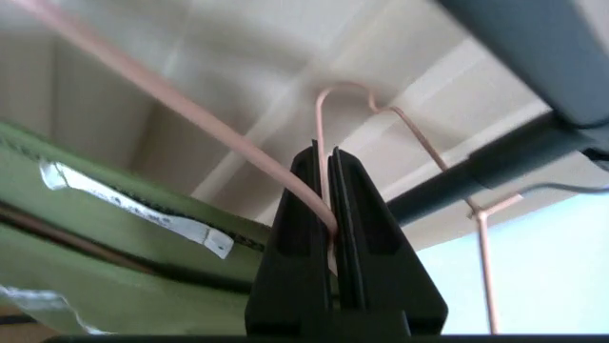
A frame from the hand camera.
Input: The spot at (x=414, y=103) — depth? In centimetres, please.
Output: About 45.2 cm.
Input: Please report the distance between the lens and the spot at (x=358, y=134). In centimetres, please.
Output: About 49.3 cm.
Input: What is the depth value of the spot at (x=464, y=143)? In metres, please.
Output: About 0.558 m.
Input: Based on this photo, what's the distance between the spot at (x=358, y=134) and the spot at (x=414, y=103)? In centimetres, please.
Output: About 9.5 cm.
